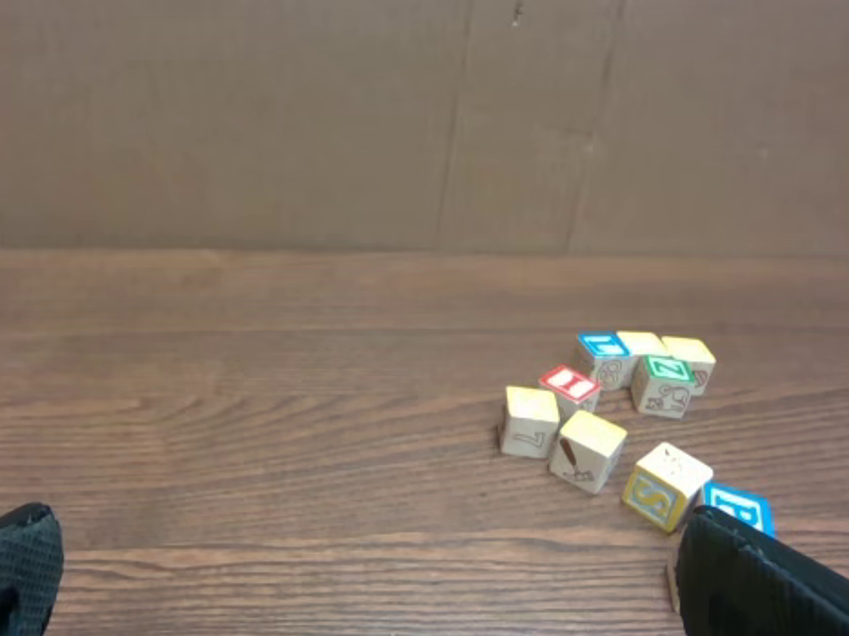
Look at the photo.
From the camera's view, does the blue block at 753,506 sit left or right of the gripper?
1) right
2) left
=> 1
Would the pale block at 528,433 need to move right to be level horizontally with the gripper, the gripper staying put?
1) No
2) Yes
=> 1
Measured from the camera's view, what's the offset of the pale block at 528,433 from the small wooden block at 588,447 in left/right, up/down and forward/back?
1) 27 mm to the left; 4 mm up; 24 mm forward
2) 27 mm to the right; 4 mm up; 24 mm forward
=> 1
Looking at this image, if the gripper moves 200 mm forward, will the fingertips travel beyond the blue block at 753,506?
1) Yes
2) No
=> 1
